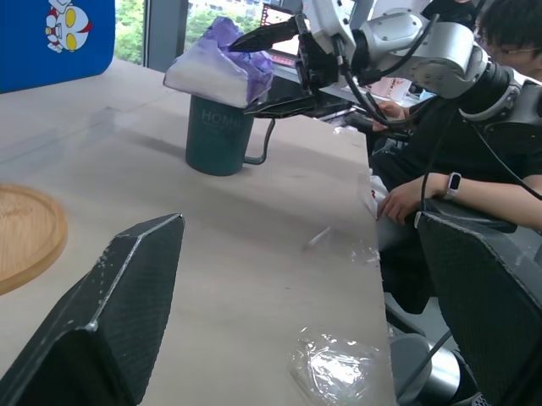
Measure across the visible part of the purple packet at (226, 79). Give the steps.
True size ≈ 8.5 cm
Opposite edges: (191, 47), (250, 101)
Size in the image = √((250 − 191)² + (101 − 47)²) = 80 px
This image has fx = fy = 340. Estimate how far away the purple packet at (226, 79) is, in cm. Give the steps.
Distance = focal length × true size ÷ size in the image = 340 × 8.5 ÷ 80 = 36.1 cm
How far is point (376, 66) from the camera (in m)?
0.328
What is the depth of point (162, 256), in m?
0.082
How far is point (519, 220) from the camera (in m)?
0.783
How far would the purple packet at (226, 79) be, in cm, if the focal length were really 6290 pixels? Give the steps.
Distance = focal length × true size ÷ size in the image = 6290 × 8.5 ÷ 80 = 668.3 cm
